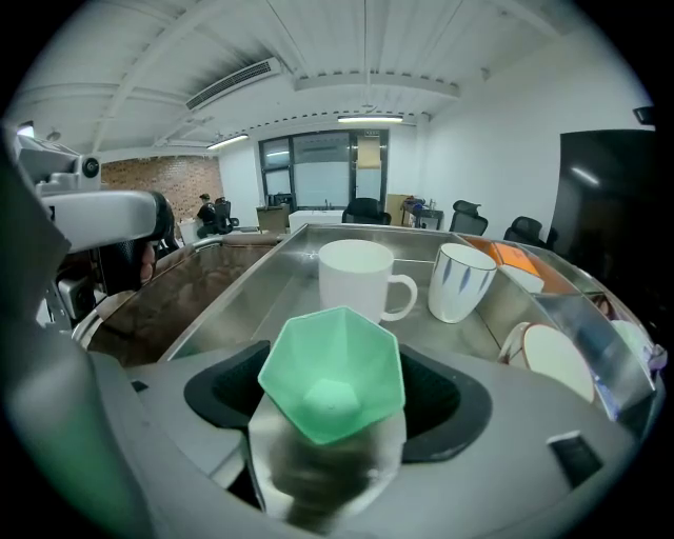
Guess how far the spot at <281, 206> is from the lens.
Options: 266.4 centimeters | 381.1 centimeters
381.1 centimeters
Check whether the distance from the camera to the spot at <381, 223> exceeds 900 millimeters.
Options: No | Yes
Yes
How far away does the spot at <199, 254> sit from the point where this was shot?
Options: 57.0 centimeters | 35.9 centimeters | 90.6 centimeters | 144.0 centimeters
35.9 centimeters
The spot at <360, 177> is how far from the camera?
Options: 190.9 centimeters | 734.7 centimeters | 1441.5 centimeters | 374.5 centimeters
374.5 centimeters
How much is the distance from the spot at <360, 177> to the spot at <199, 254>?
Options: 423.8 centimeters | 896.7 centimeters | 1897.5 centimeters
423.8 centimeters
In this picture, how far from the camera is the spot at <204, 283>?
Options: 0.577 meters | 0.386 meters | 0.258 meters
0.386 meters
